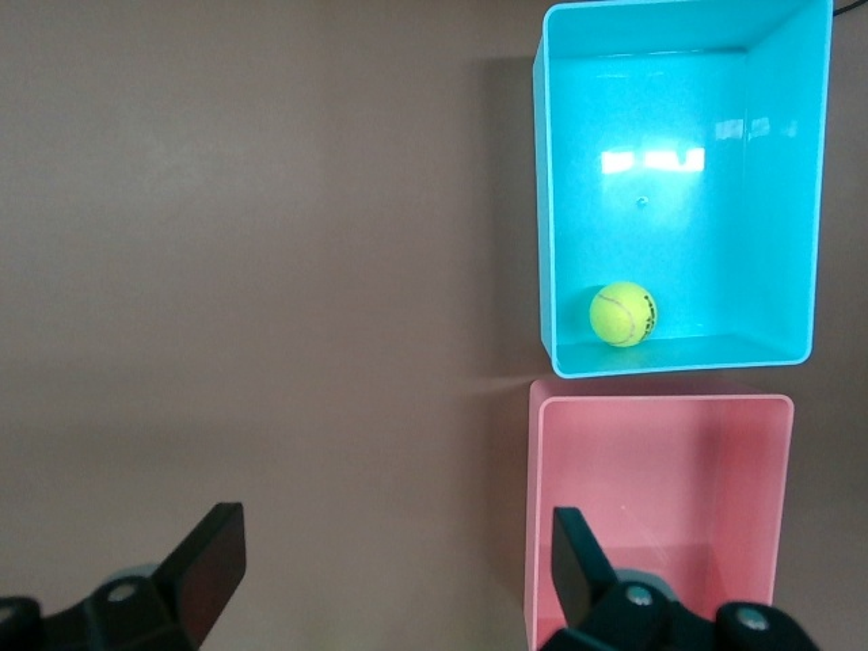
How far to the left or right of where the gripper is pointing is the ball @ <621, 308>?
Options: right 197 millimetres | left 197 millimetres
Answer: right 197 millimetres
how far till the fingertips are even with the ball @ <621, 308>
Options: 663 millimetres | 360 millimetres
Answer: 360 millimetres
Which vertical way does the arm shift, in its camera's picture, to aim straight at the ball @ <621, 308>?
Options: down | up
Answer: up
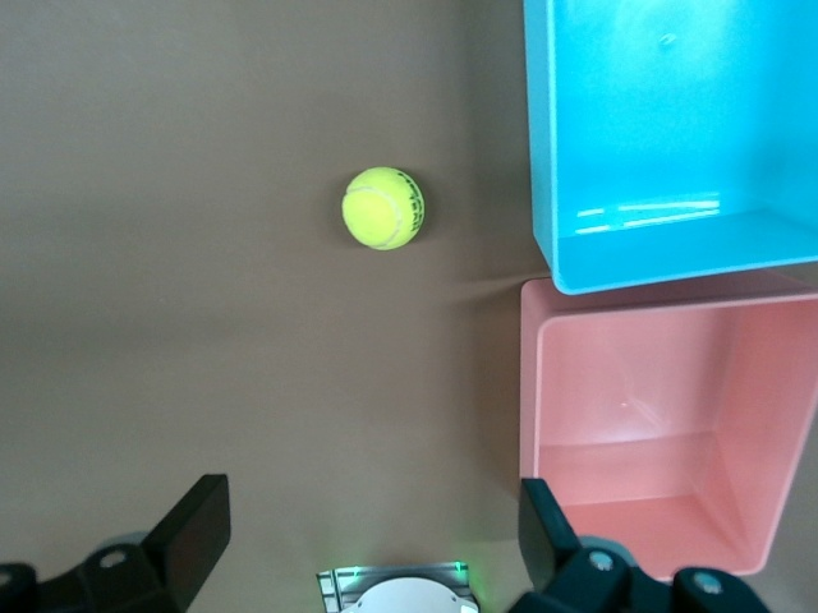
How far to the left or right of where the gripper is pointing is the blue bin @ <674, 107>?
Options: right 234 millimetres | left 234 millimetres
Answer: right 234 millimetres
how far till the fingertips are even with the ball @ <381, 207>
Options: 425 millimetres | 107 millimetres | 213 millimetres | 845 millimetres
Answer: 213 millimetres
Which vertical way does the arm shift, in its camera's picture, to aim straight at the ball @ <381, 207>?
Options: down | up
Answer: up
